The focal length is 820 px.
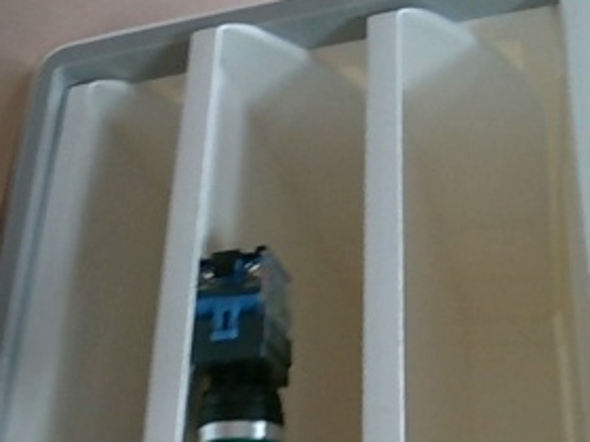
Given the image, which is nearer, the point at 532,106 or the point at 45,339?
the point at 45,339

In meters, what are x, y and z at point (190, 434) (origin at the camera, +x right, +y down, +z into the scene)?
(-0.034, 0.070, 0.261)

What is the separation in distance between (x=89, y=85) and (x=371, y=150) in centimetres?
12.4

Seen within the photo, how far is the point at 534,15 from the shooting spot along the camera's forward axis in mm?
322

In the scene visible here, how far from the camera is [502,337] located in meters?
0.570

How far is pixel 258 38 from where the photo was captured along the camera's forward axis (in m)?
0.323

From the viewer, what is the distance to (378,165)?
11.11 inches

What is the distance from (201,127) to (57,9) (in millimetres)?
124

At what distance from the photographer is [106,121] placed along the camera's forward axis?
1.086 ft

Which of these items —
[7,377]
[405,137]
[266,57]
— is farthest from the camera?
[266,57]

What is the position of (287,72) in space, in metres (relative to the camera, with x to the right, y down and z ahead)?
(-0.004, -0.058, 0.332)

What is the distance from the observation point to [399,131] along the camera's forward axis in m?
0.288

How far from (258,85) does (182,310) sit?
109 millimetres

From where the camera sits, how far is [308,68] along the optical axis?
333 mm

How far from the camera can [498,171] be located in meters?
0.403

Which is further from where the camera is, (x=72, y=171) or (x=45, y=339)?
(x=72, y=171)

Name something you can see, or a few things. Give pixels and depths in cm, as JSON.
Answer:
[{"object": "green button", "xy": [239, 373], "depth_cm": 26.9}]

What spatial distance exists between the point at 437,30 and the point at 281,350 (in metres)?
0.135
